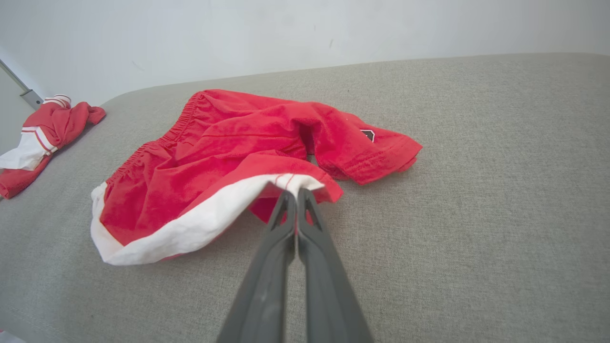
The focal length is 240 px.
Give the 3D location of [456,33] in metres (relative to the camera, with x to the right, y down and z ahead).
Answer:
(0.297, -0.307, 0.444)

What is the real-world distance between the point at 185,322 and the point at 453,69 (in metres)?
0.423

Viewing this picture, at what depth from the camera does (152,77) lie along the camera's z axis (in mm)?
665

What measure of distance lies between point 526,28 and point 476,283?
54.1 centimetres

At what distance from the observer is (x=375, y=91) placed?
0.302 meters

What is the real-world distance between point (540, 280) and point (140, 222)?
0.996ft

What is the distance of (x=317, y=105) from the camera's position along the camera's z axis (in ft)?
0.656

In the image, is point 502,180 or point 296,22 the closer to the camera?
point 502,180

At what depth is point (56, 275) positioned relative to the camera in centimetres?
22.5

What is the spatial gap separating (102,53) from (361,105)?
802mm

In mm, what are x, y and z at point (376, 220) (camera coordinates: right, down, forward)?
(57, 25, 185)

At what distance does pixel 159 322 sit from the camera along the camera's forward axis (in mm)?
176

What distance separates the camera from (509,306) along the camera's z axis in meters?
0.134

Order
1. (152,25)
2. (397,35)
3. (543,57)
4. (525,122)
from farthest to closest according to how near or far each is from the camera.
1. (152,25)
2. (397,35)
3. (543,57)
4. (525,122)

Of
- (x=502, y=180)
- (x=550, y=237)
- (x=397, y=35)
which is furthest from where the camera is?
(x=397, y=35)

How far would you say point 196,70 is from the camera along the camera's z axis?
622 mm

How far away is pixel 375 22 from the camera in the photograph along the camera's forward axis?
46.3 centimetres

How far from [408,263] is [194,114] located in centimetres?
29.9

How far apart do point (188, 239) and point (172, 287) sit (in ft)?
0.263

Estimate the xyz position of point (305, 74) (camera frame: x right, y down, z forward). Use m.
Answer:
(-0.001, -0.195, 0.393)

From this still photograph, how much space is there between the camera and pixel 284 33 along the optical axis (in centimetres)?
51.5

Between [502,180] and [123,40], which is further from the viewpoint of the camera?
[123,40]

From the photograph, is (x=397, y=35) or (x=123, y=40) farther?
(x=123, y=40)
